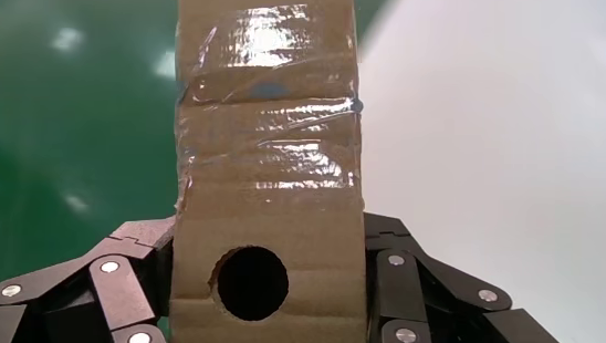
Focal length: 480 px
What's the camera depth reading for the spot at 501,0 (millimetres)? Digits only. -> 664
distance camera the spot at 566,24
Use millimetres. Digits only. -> 628
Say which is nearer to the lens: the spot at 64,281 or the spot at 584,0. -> spot at 64,281
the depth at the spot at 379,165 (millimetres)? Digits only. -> 575
